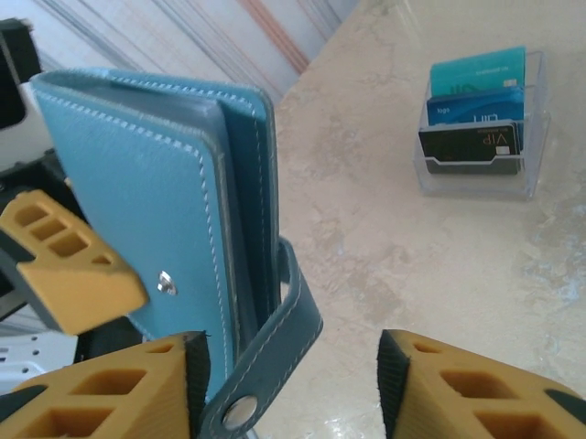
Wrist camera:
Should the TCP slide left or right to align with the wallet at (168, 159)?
Left, I think.
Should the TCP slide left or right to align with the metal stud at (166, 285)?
Left, I think.
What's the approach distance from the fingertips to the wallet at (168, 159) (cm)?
0.6 centimetres forward.
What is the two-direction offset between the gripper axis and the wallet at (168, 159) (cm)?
Go 2.7 centimetres left and 4.9 centimetres up.
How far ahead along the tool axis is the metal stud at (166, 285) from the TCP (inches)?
0.8 inches forward.
